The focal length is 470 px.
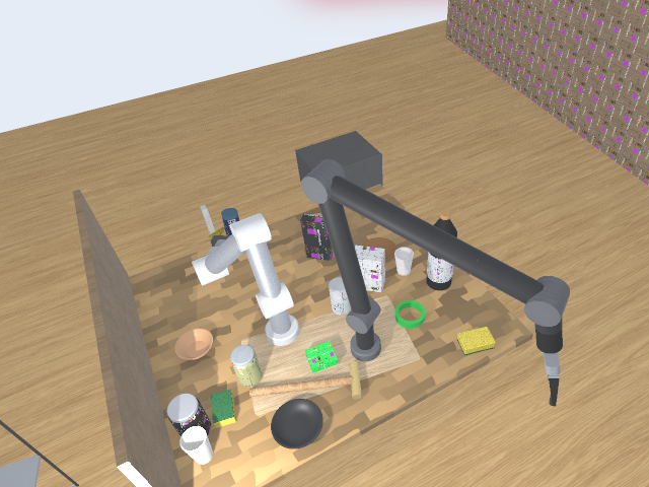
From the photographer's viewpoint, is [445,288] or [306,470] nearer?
[445,288]

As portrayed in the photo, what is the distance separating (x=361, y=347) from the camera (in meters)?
1.414

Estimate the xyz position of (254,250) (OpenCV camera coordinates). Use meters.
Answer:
(-0.194, 0.018, 1.323)

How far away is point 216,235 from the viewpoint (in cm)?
160.9

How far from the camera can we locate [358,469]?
6.835 ft

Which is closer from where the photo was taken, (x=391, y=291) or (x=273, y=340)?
(x=273, y=340)

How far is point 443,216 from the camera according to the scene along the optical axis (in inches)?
55.69

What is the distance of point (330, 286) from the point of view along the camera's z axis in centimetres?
150.5

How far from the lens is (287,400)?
1.367 m

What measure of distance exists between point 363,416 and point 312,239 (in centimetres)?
65.8

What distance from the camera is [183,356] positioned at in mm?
1500

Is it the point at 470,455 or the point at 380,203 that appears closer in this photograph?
the point at 380,203

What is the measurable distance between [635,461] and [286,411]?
166.0 centimetres

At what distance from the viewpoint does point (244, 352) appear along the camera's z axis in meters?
1.357

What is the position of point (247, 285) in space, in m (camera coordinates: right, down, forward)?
(-0.273, 0.151, 1.716)

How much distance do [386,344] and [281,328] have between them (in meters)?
0.333

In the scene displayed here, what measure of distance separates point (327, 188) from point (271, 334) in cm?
63.8
